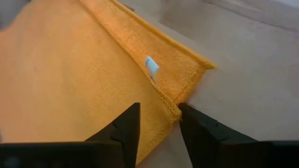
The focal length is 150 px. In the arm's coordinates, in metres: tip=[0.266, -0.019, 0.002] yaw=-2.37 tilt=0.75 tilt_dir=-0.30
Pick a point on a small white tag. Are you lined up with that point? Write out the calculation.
Small white tag: pixel (151, 66)
Spot straight below the gripper: (165, 109)
Offset right in the picture ≈ -0.011 m
Offset up in the picture ≈ 0.036 m
Picture right, in the arm's axes = (cos(yaw), sin(yaw)) = (cos(-2.37), sin(-2.37)) = (-0.717, -0.697)
Picture up, in the arm's axes = (-sin(yaw), cos(yaw)) = (0.697, -0.717)
Move = offset right * picture right + offset up * picture up = -0.011 * (-0.717, -0.697) + 0.036 * (0.697, -0.717) = (0.033, -0.018) m
Target = tip + move = (0.266, -0.019) + (0.033, -0.018) = (0.299, -0.037) m
Distance to move = sqrt(0.033^2 + (-0.018)^2) = 0.038 m
Lined up (within 0.02 m)? 0.038 >= 0.02, so no
